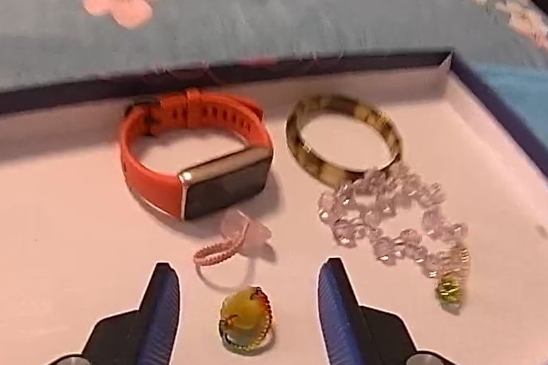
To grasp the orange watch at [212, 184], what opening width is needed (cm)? 6.5 cm
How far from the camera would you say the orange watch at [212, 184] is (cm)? 18.8 cm
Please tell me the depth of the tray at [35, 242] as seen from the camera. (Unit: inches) 6.9 in
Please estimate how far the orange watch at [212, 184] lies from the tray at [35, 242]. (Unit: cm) 7.3 cm
